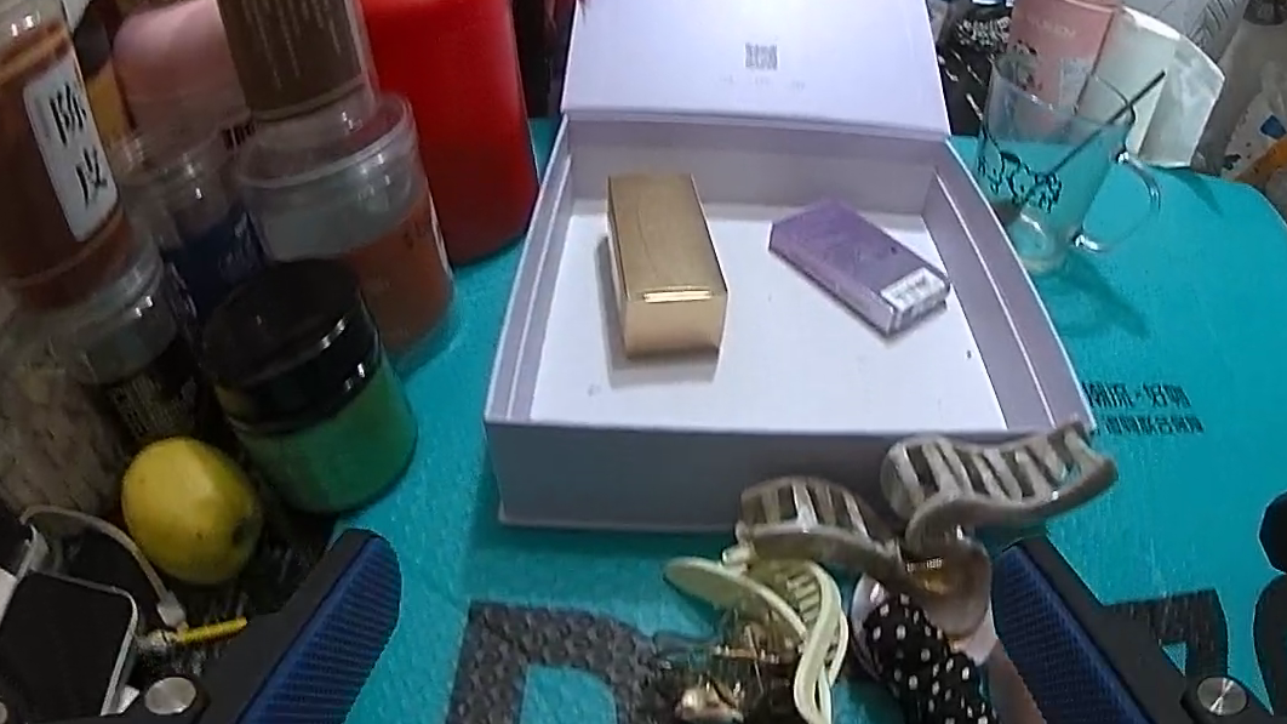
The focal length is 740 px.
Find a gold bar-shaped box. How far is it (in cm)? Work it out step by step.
Position in the image: (665, 281)
Edge pixels: (609, 271), (718, 260)
Apparent span = √((718 − 609)² + (271 − 260)²) = 110 px
True span ≈ 4.9 cm
Distance from the camera = focal length × true span ÷ apparent span = 740 × 4.9 ÷ 110 = 33.0 cm
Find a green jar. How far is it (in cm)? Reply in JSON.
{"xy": [318, 403], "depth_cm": 23.6}
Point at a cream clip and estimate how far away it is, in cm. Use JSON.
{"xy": [802, 633], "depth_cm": 20.1}
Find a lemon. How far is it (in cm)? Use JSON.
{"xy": [190, 512], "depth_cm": 21.6}
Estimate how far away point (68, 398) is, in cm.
23.0
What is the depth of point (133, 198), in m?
0.230
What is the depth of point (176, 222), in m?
0.250
